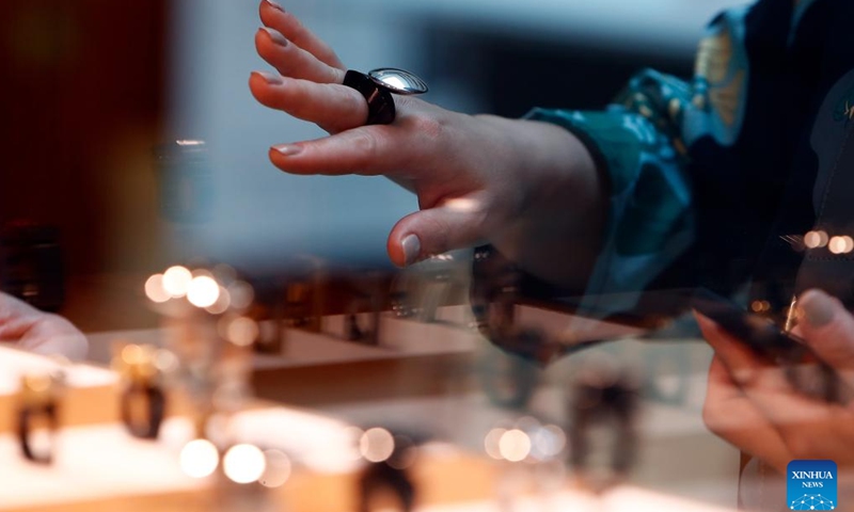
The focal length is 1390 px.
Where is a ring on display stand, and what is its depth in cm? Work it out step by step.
Pixel: (141, 390)
Endpoints: (135, 345), (146, 438)
Span in pixels = √((146 - 135)² + (438 - 345)²) = 94 px
Physical span ≈ 4.6 cm
Distance from the camera = focal length · physical span / span in pixels = 1390 · 4.6 / 94 = 68.0 cm
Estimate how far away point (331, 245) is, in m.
0.722
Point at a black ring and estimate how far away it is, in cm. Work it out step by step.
Pixel: (26, 430)
Endpoints: (33, 461), (40, 404)
Span in pixels = √((40 - 33)² + (461 - 404)²) = 57 px
Physical span ≈ 2.7 cm
Distance from the camera = focal length · physical span / span in pixels = 1390 · 2.7 / 57 = 65.8 cm
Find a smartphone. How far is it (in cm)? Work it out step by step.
Pixel: (772, 346)
Endpoints: (696, 291), (839, 394)
Span in pixels = √((839 - 696)² + (394 - 291)²) = 176 px
Physical span ≈ 10.9 cm
Distance from the camera = focal length · physical span / span in pixels = 1390 · 10.9 / 176 = 86.1 cm
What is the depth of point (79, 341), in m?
0.665
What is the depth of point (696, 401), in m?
0.851
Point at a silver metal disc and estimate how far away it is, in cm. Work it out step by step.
Pixel: (398, 81)
Endpoints: (367, 74), (426, 88)
Span in pixels = √((426 - 367)² + (88 - 74)²) = 61 px
Physical span ≈ 3.0 cm
Distance from the camera = focal length · physical span / span in pixels = 1390 · 3.0 / 61 = 68.4 cm
